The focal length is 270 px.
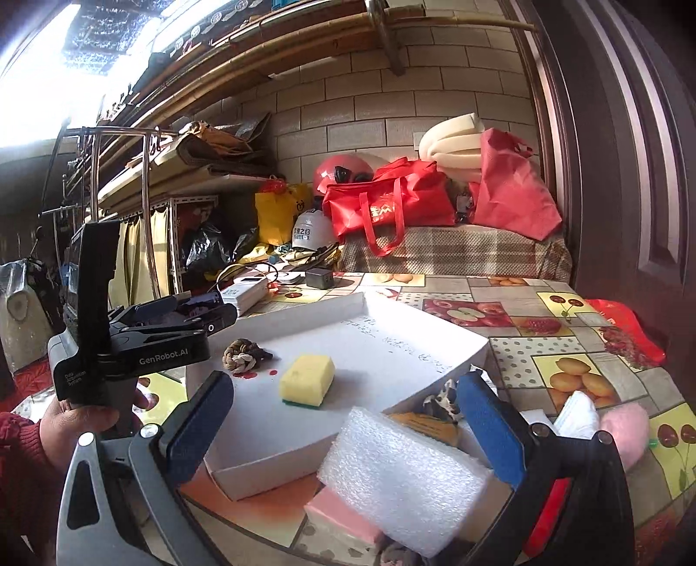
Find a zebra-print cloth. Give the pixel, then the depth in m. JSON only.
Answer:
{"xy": [443, 399], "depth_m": 0.195}

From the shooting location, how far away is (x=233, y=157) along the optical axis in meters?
0.942

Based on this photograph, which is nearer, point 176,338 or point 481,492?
point 481,492

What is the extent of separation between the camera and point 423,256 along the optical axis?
0.771m

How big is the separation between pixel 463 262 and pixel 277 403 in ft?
2.175

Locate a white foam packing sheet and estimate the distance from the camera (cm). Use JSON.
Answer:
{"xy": [402, 472], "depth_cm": 10.5}

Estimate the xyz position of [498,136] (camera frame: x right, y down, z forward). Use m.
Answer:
(0.454, -0.471, 0.596)

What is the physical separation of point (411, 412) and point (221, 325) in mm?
170

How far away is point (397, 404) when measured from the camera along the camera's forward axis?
0.630ft

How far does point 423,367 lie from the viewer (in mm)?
301

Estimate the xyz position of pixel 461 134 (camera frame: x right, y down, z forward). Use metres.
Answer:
(0.361, -0.500, 0.668)

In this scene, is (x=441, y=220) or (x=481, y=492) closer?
(x=481, y=492)

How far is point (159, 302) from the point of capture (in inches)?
9.24

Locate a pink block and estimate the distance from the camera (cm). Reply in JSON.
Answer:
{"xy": [339, 515], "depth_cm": 11.6}

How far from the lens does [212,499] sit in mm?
138

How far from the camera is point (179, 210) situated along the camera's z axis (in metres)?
0.989

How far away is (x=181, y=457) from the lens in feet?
0.197

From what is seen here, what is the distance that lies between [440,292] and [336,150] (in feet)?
2.843

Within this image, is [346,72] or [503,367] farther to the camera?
[346,72]

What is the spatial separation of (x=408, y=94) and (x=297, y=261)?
87.2 cm
